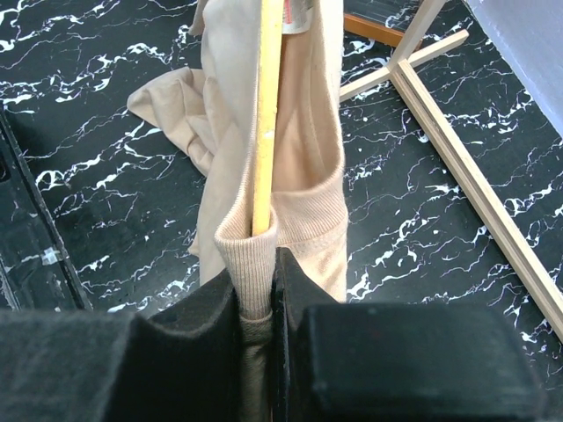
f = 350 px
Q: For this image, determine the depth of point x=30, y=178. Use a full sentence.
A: Along the camera's viewing axis, point x=30, y=178 is 458 millimeters out.
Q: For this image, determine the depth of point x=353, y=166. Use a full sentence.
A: Along the camera's viewing axis, point x=353, y=166 is 490 millimeters out.
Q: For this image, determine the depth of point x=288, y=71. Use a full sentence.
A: Along the camera's viewing axis, point x=288, y=71 is 164 millimeters out.
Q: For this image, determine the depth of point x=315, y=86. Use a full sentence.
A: Along the camera's viewing axis, point x=315, y=86 is 154 millimeters out.
